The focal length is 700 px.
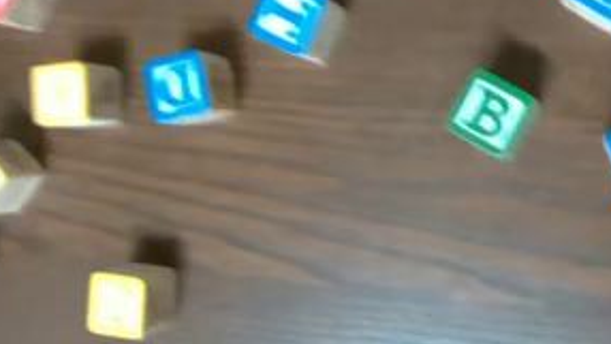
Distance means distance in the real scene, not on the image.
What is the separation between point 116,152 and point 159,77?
0.216 ft

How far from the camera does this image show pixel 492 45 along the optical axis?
0.320 metres

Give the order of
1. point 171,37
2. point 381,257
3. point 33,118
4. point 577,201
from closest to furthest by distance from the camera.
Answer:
point 577,201, point 381,257, point 171,37, point 33,118

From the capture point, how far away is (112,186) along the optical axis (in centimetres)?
40.1

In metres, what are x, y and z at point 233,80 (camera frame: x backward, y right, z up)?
(-0.372, -0.035, 0.048)

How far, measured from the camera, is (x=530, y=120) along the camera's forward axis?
29.2 cm

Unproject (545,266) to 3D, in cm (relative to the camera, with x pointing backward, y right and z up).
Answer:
(-31.4, 11.3, -4.4)

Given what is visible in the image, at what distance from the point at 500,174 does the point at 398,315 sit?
0.086 meters

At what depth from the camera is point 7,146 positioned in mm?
412

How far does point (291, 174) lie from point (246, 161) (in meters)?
0.026

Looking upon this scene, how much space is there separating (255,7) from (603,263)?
0.216 m

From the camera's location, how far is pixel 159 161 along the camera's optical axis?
1.278ft

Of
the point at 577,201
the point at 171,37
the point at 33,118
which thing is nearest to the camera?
the point at 577,201

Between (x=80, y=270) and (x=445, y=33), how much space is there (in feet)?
0.784

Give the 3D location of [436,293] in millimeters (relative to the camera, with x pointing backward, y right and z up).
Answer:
(-334, 65, -59)

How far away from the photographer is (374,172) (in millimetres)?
344

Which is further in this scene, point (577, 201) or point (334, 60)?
point (334, 60)

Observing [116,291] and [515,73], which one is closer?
[515,73]

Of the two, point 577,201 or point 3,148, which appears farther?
point 3,148

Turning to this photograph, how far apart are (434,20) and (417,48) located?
0.052 ft

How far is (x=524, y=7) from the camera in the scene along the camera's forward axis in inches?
12.36

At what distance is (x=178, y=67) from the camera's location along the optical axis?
349 millimetres

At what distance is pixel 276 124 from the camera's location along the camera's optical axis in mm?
363
